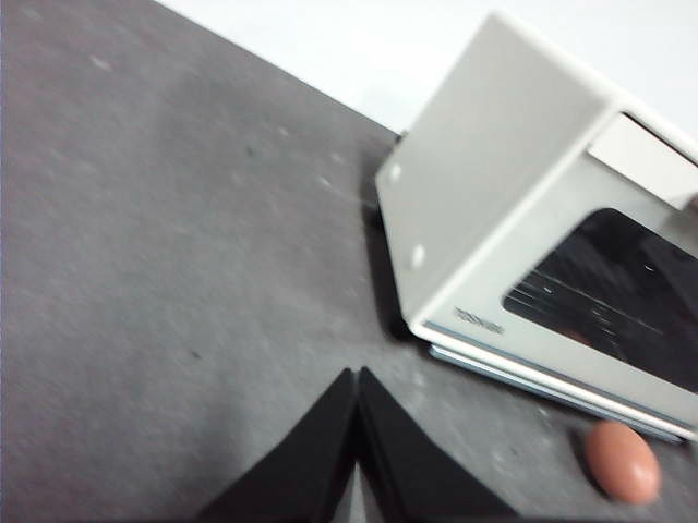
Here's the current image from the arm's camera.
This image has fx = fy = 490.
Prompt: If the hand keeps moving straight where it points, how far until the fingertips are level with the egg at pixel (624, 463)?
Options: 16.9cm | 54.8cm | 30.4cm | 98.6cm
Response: 16.9cm

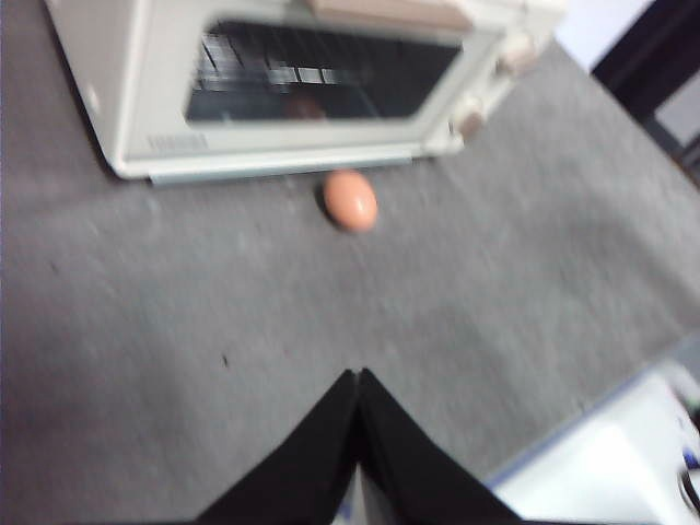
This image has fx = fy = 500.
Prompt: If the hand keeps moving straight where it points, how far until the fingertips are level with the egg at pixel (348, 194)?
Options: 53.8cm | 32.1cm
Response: 32.1cm

